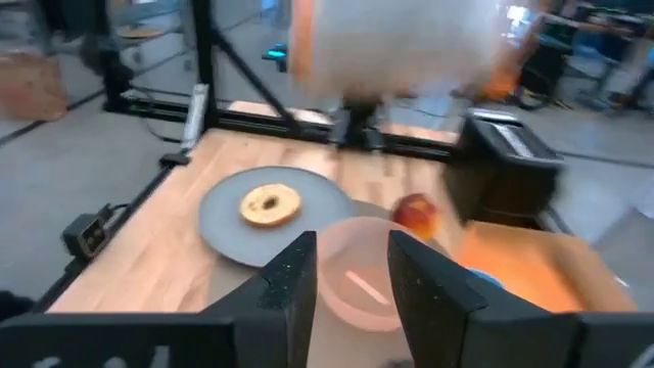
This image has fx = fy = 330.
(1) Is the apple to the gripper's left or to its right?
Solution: right
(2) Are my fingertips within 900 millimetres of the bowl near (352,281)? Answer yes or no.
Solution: yes
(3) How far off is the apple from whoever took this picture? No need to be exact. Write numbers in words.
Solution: five hundred sixteen millimetres
